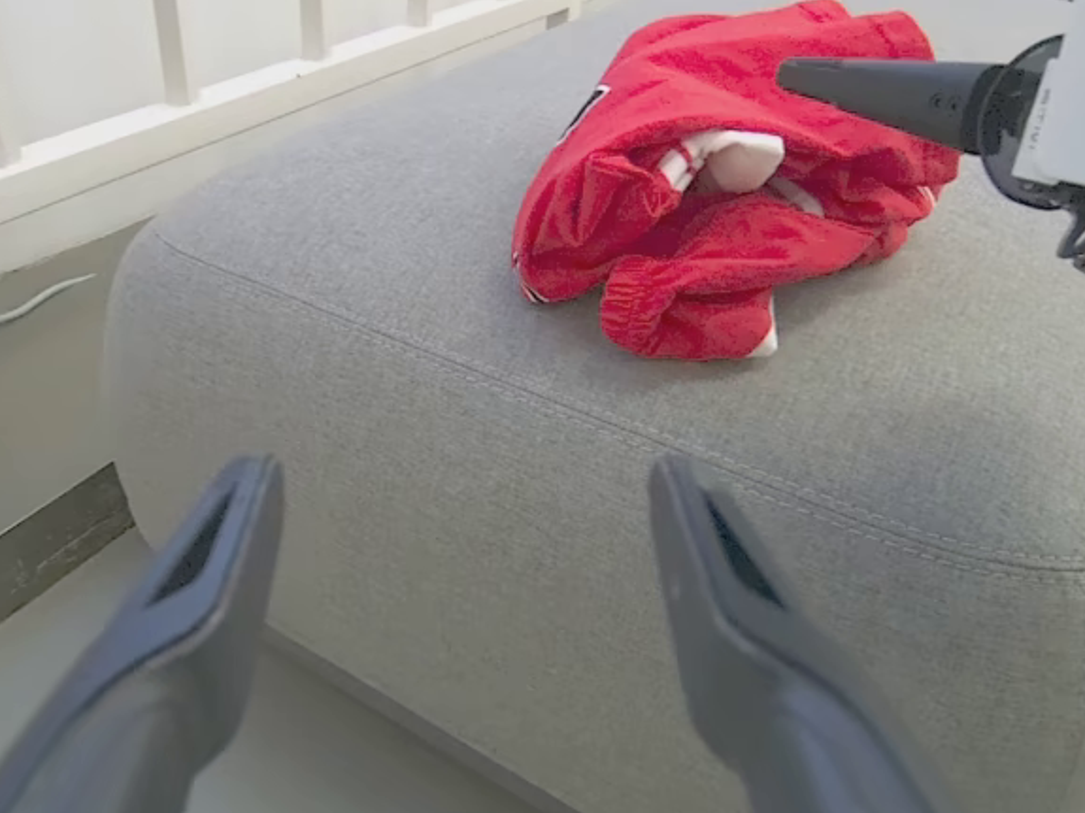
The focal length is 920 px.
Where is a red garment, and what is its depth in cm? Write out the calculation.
Location: (808, 197)
Endpoints: (627, 347), (853, 15)
Apparent size = √((853 − 627)² + (347 − 15)²) = 402 px
Physical size ≈ 17.3 cm
Distance = focal length × physical size / apparent size = 920 × 17.3 / 402 = 39.6 cm
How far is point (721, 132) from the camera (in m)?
0.353
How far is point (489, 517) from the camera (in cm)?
40.3
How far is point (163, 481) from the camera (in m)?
0.532
